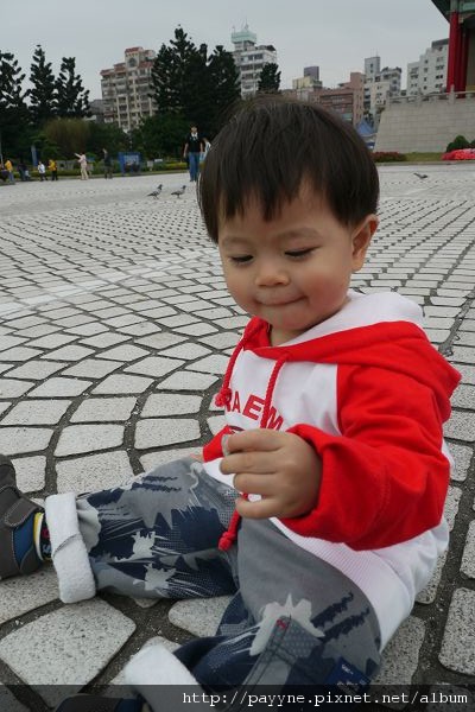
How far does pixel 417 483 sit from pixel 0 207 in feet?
45.0

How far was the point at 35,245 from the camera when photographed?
7.14 m

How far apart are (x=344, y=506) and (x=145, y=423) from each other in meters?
1.61

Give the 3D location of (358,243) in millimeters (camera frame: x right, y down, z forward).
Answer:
(252, -234, 1255)

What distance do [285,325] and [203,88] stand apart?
5337cm

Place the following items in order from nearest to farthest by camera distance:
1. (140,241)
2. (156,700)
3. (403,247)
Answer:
(156,700)
(403,247)
(140,241)

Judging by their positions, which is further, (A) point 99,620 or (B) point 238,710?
(A) point 99,620

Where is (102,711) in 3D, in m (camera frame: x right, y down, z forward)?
(-0.24, 0.63, 1.07)

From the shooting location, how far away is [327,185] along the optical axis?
3.65ft

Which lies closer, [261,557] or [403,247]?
[261,557]

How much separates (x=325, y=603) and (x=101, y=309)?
10.6 ft

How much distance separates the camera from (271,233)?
3.61 feet

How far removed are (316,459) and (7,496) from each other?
1054mm

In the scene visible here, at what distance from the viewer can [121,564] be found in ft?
4.84

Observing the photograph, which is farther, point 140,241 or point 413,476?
point 140,241

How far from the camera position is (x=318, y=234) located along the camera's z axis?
111cm

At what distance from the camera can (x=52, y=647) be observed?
4.36 ft

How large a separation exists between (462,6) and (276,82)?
20.7m

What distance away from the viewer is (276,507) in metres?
0.85

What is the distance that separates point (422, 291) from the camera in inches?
163

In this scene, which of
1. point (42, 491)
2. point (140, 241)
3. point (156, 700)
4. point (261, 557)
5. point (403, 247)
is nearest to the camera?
point (156, 700)

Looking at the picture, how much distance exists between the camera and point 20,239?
7730mm

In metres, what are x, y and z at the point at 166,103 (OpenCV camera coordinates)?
(-5.91, -21.12, 50.28)
